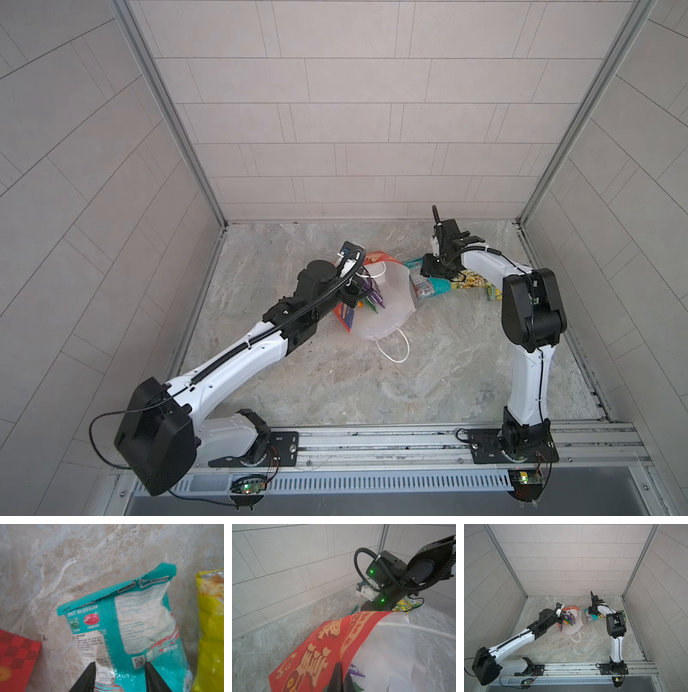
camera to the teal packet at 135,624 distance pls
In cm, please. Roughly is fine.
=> 9 cm
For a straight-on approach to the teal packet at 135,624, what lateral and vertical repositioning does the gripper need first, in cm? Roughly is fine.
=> 1 cm right and 4 cm up
